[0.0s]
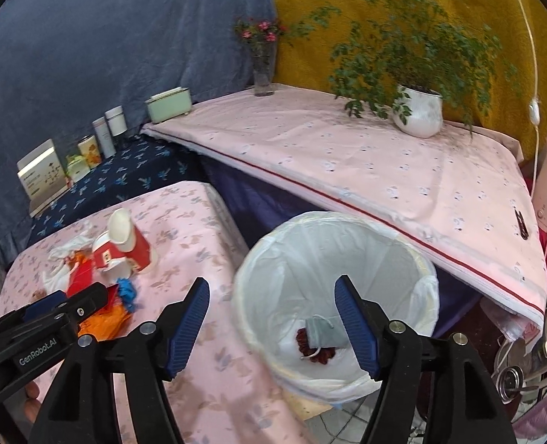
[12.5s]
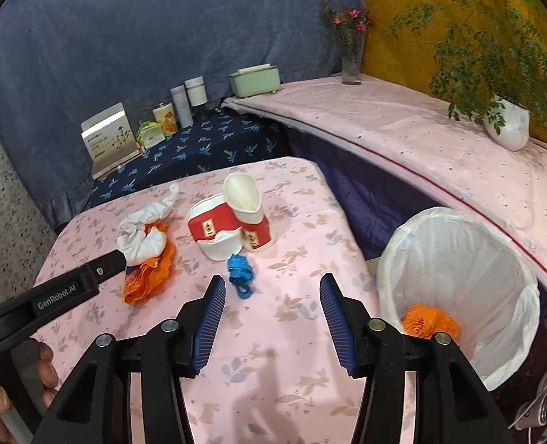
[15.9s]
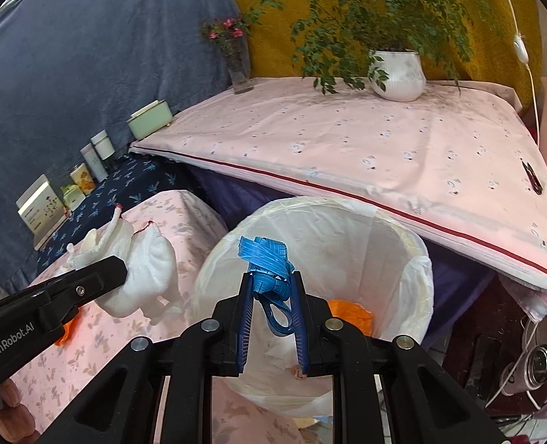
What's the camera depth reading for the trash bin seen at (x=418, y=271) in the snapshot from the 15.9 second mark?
188 mm

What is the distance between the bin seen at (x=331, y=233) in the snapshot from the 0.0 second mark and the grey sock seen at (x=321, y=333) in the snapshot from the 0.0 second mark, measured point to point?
211 mm

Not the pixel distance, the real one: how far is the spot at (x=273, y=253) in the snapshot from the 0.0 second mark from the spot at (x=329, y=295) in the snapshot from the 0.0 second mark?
190 mm

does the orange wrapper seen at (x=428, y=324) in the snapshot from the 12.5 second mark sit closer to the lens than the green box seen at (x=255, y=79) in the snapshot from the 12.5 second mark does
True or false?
true

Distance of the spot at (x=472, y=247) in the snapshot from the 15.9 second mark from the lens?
182 mm

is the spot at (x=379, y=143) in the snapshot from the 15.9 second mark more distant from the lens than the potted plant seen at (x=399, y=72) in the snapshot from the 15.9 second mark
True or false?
false

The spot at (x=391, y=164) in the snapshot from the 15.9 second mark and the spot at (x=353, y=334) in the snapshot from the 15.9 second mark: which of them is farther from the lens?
the spot at (x=391, y=164) in the snapshot from the 15.9 second mark

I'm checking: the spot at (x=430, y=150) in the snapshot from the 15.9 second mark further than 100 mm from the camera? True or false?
true

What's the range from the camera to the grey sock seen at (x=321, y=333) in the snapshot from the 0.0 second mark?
421 mm

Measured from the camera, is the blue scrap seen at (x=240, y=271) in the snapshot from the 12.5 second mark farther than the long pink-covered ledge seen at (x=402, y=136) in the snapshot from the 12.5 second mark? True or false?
false

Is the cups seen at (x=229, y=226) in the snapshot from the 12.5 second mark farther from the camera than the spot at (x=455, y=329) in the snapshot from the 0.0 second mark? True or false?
false

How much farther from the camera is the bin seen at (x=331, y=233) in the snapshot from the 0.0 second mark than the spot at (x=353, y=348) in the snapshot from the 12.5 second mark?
295 mm

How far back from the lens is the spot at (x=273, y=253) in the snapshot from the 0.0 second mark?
330 mm

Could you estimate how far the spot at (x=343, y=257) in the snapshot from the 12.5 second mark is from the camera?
269 mm

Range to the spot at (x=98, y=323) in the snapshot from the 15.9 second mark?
253 mm

